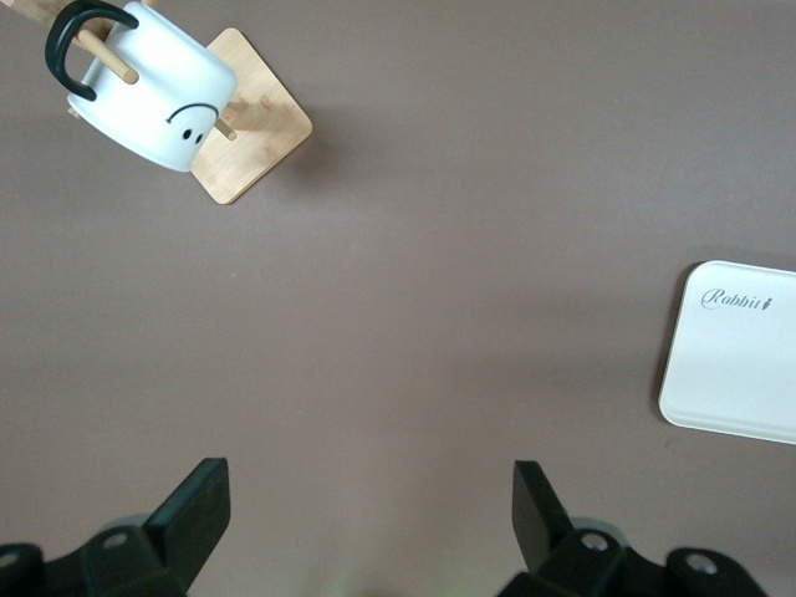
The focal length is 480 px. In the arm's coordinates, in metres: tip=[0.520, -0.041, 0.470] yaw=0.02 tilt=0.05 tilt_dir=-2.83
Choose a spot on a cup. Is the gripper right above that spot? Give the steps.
Cup: pixel (162, 117)
Where the gripper would land: (411, 313)
Gap right in the image ≈ -0.170 m
Gap up in the image ≈ 0.180 m
Image right, in the arm's axes = (cos(yaw), sin(yaw)) = (cos(0.02), sin(0.02)) = (1.000, 0.020)
Image up, in the arm's axes = (-sin(yaw), cos(yaw)) = (-0.020, 1.000)
Move = gap right × image right + gap up × image up = -0.170 × (1.000, 0.020) + 0.180 × (-0.020, 1.000) = (-0.174, 0.177) m
New position = tip + move = (0.520, -0.041) + (-0.174, 0.177) = (0.346, 0.136) m
Distance to move = √((-0.174)² + 0.177²) = 0.248 m
Lined up (within 0.02 m)? 0.248 ≥ 0.02, so no
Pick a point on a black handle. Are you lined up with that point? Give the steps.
Black handle: pixel (56, 46)
Where the gripper would land: (411, 313)
Gap right in the image ≈ -0.213 m
Gap up in the image ≈ 0.213 m
Image right, in the arm's axes = (cos(yaw), sin(yaw)) = (cos(0.02), sin(0.02)) = (1.000, 0.020)
Image up, in the arm's axes = (-sin(yaw), cos(yaw)) = (-0.020, 1.000)
Move = gap right × image right + gap up × image up = -0.213 × (1.000, 0.020) + 0.213 × (-0.020, 1.000) = (-0.217, 0.209) m
New position = tip + move = (0.520, -0.041) + (-0.217, 0.209) = (0.303, 0.168) m
Distance to move = √((-0.217)² + 0.209²) = 0.301 m
Lined up (within 0.02 m)? 0.301 ≥ 0.02, so no
